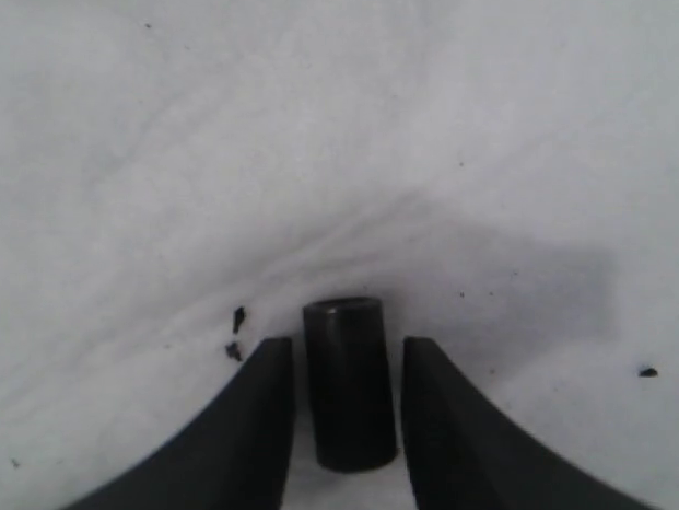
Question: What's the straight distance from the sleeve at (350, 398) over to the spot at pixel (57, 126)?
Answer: The distance is about 8.0 cm.

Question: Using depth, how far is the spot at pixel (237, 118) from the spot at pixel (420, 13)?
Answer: 5.0 cm

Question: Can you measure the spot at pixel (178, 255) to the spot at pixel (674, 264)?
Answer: It comes to 12.3 cm.

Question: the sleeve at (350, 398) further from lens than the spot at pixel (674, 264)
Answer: No.

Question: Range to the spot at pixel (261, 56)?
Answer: Approximately 11.7 cm.

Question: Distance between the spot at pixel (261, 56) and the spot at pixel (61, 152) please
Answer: Straight line: 4.6 cm.

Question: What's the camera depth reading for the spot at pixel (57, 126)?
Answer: It's 10.9 cm away.

